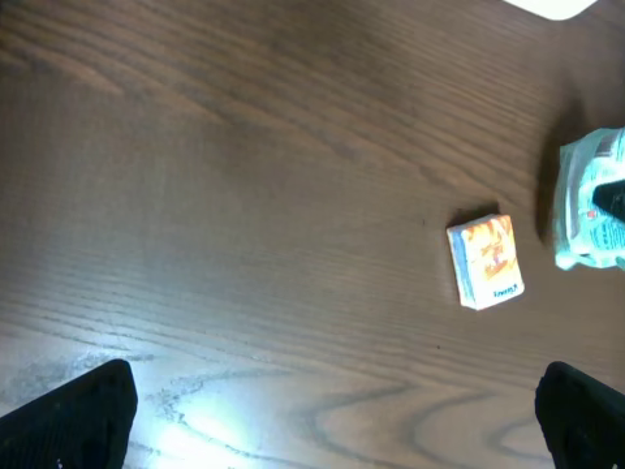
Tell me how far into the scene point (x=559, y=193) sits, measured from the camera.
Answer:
37.9 centimeters
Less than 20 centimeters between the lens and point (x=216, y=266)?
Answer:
No
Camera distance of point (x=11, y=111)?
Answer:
29.1 centimeters
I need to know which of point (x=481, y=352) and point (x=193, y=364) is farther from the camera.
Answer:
Point (x=481, y=352)
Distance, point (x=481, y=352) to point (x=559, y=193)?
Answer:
16.6 centimeters
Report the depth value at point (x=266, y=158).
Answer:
33.5 centimeters
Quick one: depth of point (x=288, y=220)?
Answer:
34.1 centimeters
